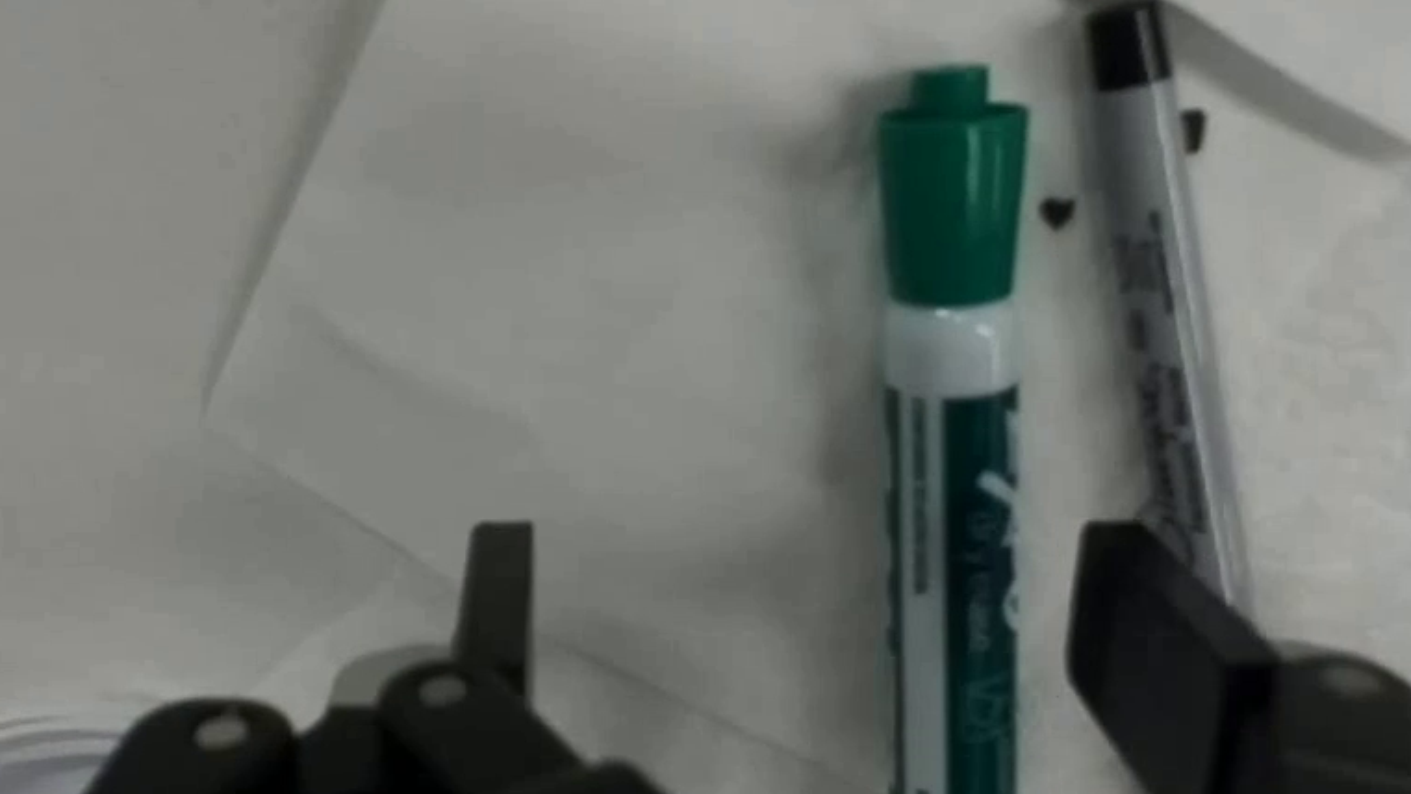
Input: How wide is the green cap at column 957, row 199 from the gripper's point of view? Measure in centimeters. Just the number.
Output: 1.7
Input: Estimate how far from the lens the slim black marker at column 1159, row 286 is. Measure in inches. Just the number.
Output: 6.9
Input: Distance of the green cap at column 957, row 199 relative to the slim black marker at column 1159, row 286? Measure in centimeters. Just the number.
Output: 3.2
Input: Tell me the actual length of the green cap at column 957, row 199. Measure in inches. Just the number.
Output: 1.2
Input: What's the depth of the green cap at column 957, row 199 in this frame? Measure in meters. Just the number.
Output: 0.166
